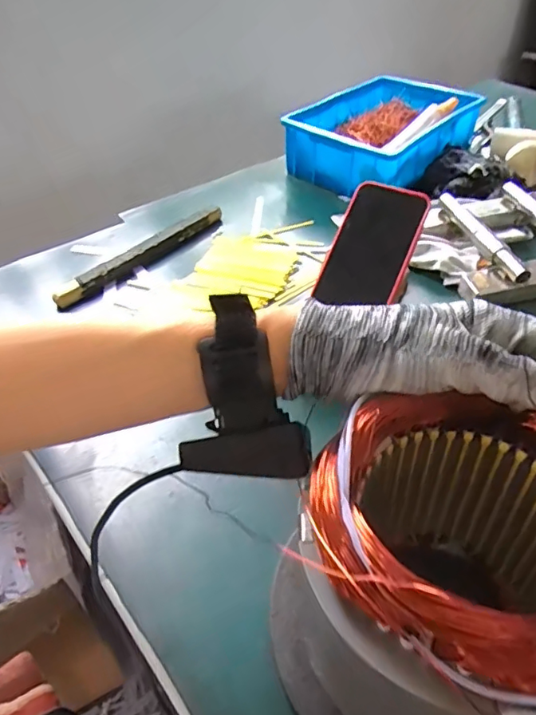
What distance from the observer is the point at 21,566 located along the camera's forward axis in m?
0.925

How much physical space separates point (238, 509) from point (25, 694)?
322 millimetres

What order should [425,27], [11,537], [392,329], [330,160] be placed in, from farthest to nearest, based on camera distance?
[425,27]
[11,537]
[330,160]
[392,329]

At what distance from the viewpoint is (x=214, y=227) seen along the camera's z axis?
2.434ft

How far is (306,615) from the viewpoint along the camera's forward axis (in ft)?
1.129

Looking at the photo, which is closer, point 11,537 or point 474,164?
point 474,164

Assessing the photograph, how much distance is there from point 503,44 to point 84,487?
1890 millimetres

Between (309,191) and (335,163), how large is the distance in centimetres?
5.6

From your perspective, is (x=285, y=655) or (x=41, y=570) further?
(x=41, y=570)

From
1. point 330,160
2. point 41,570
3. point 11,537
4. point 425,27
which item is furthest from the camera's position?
point 425,27

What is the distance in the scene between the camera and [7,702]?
52.4cm

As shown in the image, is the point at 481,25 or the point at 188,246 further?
the point at 481,25

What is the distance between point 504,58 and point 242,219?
143.2 centimetres

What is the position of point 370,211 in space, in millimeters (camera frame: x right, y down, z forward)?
(107, -152, 564)

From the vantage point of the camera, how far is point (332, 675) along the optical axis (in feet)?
1.040

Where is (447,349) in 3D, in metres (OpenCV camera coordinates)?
(0.084, -0.004, 0.253)

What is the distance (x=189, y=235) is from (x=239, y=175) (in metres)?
0.199

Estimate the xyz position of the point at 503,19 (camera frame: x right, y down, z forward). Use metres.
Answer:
(0.725, -1.040, 1.658)

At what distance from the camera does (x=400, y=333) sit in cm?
26.1

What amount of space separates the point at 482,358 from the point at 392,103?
2.456 feet

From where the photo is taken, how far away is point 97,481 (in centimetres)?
44.8

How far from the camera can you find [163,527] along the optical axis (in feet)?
1.380

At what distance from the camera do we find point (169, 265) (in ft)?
2.246
